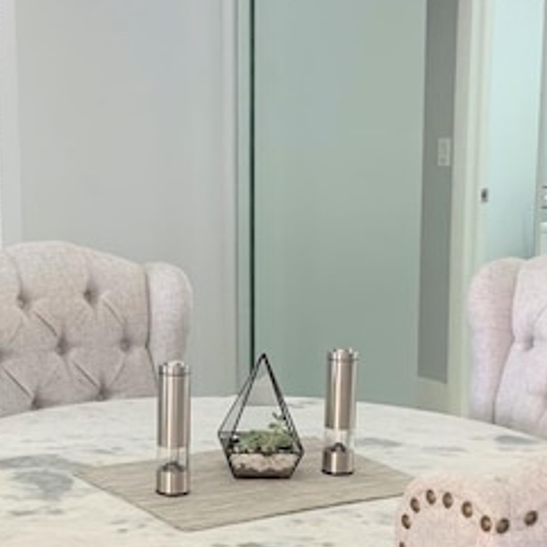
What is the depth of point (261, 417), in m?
2.285
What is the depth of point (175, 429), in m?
2.232
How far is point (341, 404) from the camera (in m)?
2.328
